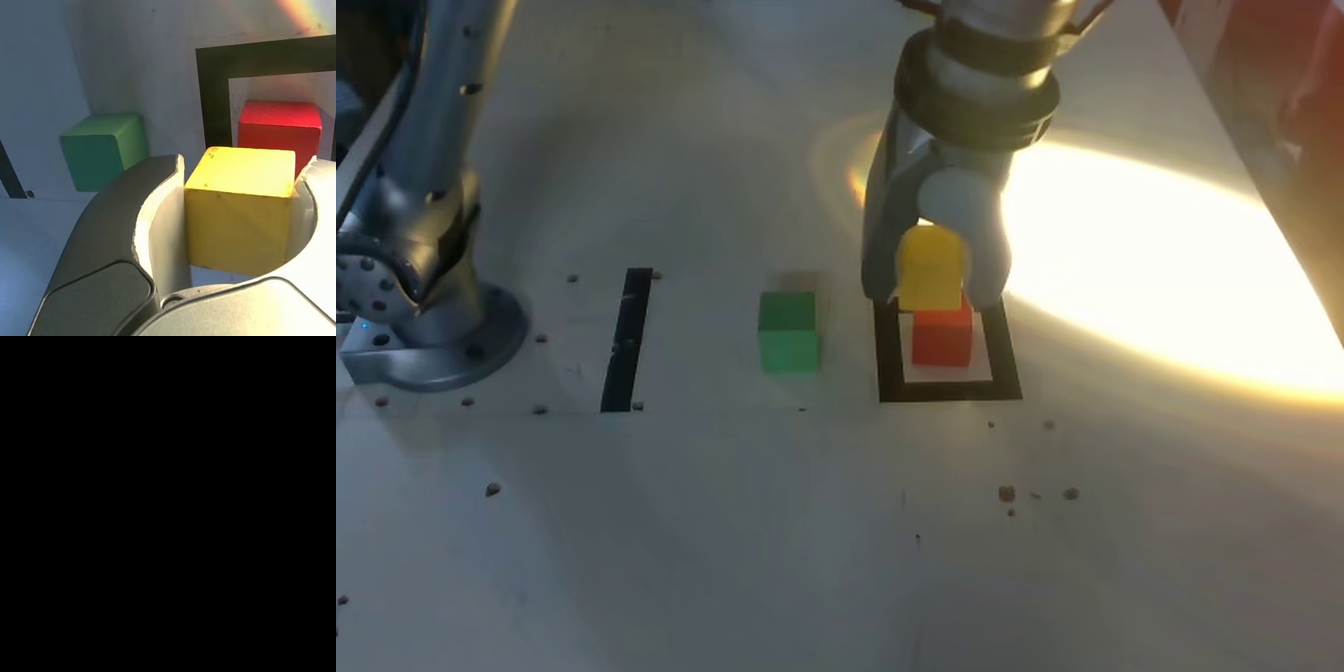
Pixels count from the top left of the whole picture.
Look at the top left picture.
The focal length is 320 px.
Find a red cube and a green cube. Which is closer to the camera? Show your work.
Red cube: at (280, 133), depth ≈ 15.6 cm
Green cube: at (102, 149), depth ≈ 18.8 cm
Comparison: 15.6 < 18.8
Closer to the camera: red cube
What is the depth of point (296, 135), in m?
0.154
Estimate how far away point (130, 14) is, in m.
0.183
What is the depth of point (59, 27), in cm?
19.7
